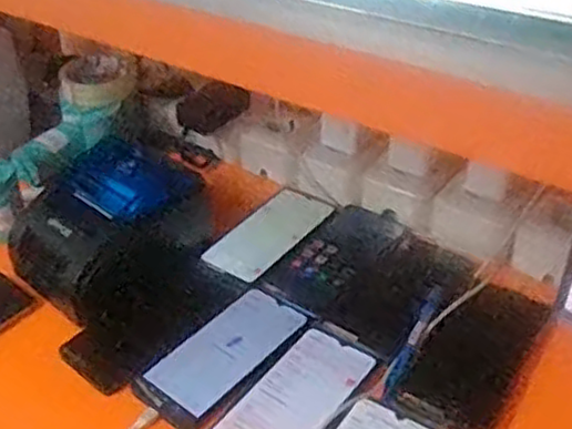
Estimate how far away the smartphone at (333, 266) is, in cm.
76.5
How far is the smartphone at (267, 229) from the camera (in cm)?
80.3
